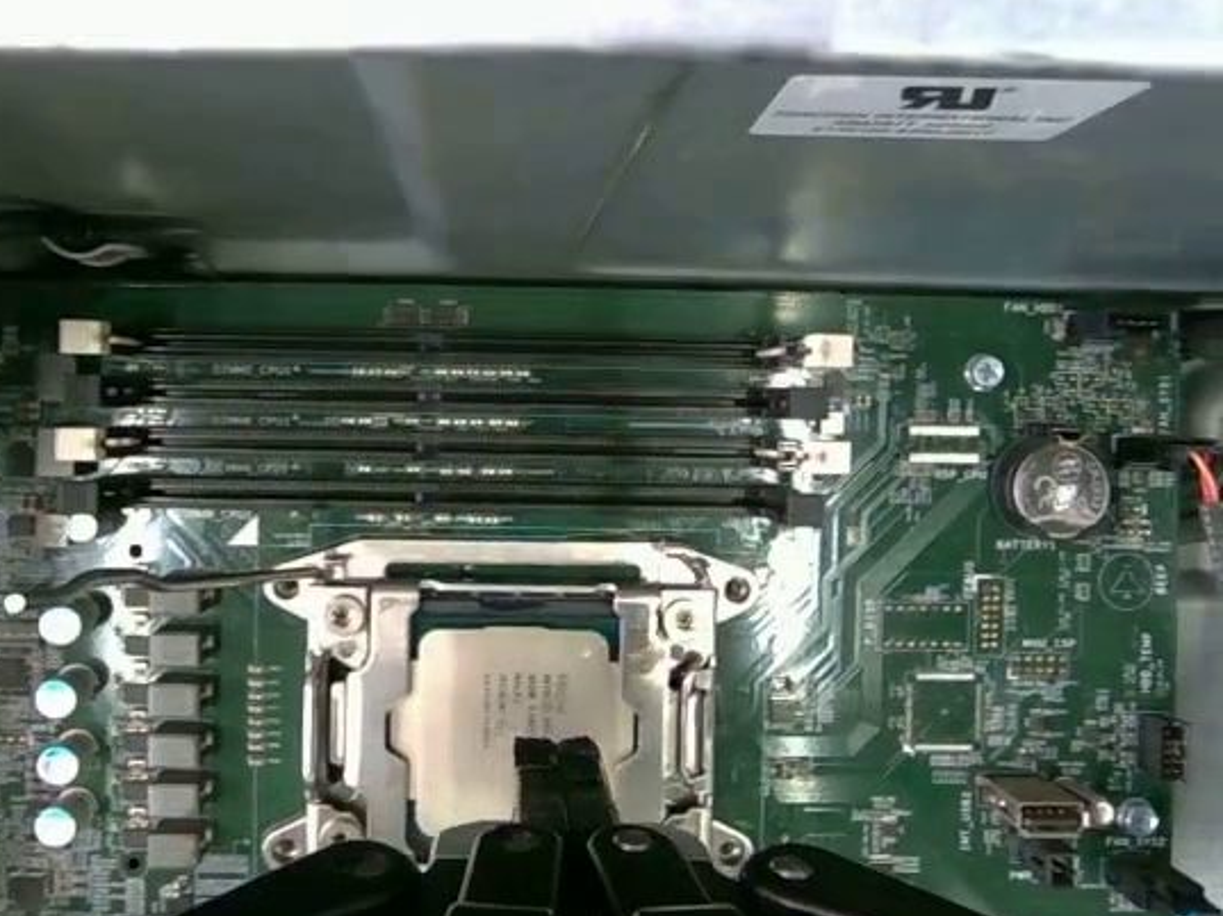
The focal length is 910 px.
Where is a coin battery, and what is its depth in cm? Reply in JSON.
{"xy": [1057, 484], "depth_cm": 18.5}
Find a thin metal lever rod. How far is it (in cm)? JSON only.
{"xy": [201, 577], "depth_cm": 18.5}
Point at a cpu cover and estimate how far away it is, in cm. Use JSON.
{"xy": [354, 702], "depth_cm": 18.2}
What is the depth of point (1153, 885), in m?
0.18
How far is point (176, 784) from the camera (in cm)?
18.2
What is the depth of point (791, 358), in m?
0.18
